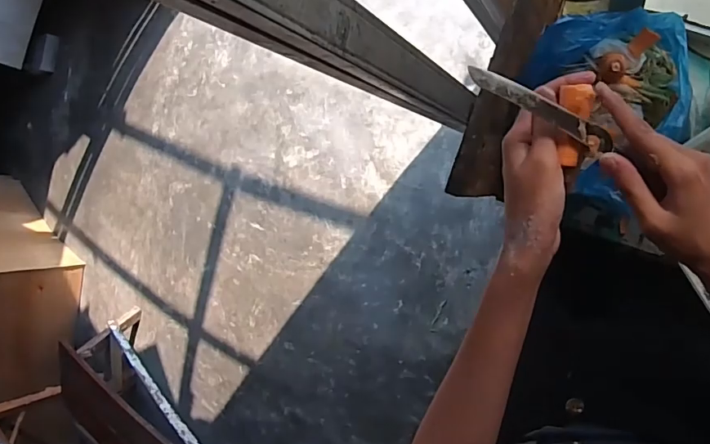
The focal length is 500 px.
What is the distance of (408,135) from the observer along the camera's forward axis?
1.52 meters

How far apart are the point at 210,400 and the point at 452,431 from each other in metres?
1.90

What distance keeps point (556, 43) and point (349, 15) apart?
31.4 centimetres

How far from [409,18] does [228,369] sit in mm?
1482

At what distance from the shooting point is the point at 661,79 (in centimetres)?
44.8

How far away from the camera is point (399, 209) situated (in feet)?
5.08

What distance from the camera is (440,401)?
363 millimetres

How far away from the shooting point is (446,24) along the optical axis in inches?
56.47

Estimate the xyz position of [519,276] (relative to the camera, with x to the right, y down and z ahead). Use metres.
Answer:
(0.110, 0.038, 0.326)

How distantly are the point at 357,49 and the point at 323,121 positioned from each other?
142.5 cm

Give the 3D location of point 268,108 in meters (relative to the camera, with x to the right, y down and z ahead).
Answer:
(-0.314, -0.381, 1.721)

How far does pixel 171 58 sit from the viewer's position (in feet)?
6.41

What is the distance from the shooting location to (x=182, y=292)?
6.497 ft

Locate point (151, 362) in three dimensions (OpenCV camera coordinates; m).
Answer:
(-0.993, 0.664, 2.179)

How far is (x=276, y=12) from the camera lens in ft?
0.59

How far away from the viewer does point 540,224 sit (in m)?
0.31

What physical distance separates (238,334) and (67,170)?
1.44 meters
